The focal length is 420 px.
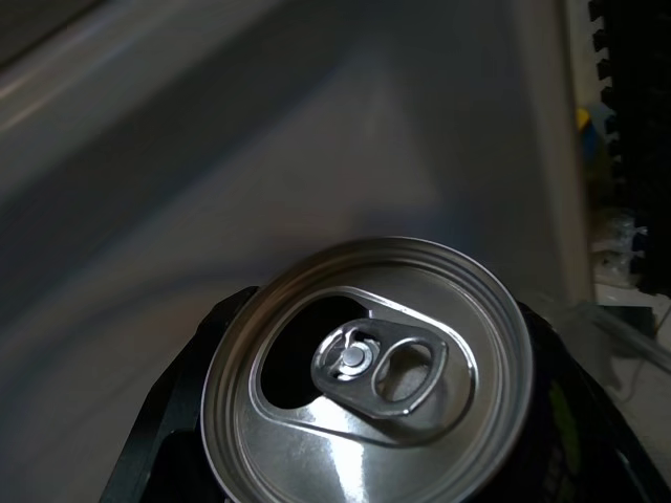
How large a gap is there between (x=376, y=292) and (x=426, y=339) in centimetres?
1.3

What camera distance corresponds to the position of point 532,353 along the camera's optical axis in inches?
2.61

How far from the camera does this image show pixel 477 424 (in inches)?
2.50

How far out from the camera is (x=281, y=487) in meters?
0.065

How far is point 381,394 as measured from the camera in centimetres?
6.8

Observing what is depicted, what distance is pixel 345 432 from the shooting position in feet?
0.219

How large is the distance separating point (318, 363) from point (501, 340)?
0.031 m

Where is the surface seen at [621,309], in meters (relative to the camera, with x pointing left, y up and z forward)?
(-0.542, -0.097, 0.800)

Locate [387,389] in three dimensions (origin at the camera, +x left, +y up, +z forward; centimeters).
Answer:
(-0.8, -2.1, 6.9)

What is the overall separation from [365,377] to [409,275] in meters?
0.022

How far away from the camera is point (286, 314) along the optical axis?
79mm

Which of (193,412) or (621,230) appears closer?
(193,412)

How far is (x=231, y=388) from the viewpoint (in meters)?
0.072

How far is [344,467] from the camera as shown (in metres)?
0.064

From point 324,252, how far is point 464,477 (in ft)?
0.145

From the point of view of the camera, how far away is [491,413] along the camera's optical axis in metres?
0.064

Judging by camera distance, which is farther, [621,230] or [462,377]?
[621,230]

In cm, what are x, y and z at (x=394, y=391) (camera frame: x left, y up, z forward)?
(-1.0, -2.2, 6.9)

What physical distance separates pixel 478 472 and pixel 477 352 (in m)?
0.018

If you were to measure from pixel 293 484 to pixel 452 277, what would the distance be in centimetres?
4.4
